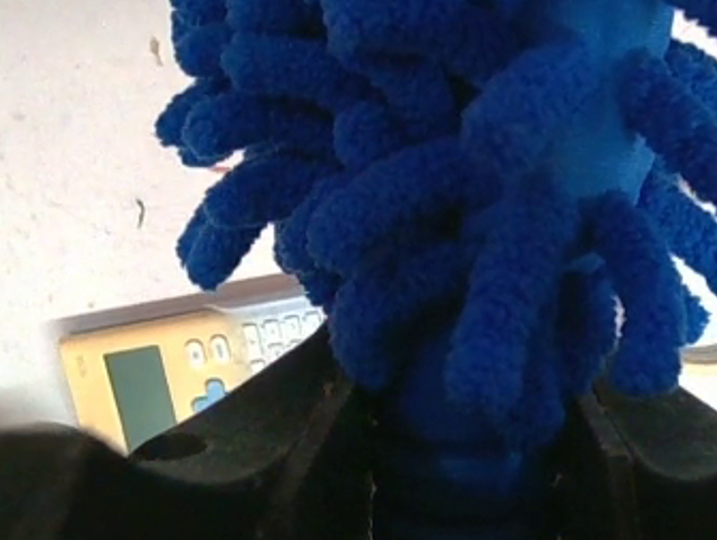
1. Assess if the spot at (480, 350) is at a larger distance from the camera than the spot at (127, 485).
yes
2. Assess if the spot at (315, 401) is at a larger distance from the camera than the spot at (204, 324).
no
3. Does the gap between the lens and the spot at (619, 54) exceed 4 cm?
yes
4. Distance of the spot at (360, 13) from camera < 20 cm?
yes
5. Please give distance of the spot at (204, 324) from the spot at (315, 401). Measure in cm. Answer in a sentence.
Measured in 3D, the distance from the spot at (204, 324) to the spot at (315, 401) is 27.9 cm.
